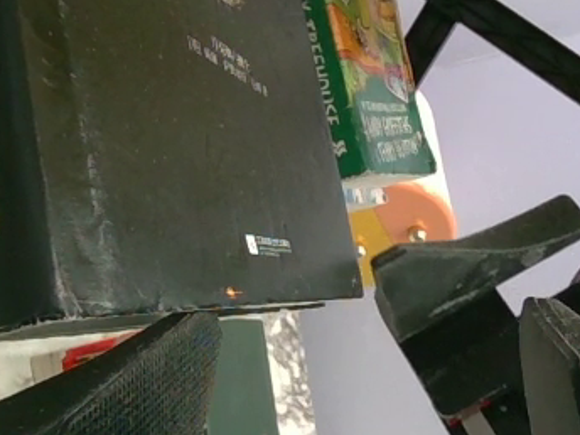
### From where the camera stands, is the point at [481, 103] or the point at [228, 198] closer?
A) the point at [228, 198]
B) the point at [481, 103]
A

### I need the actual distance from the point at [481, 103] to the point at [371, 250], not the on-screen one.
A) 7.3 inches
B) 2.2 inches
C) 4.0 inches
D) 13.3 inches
D

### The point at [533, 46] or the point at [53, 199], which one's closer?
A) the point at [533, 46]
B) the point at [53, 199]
B

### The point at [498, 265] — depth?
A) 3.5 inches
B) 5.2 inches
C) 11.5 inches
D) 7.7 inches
C

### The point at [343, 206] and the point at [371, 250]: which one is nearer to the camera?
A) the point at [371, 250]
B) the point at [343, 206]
B

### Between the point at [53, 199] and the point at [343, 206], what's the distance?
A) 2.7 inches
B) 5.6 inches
B

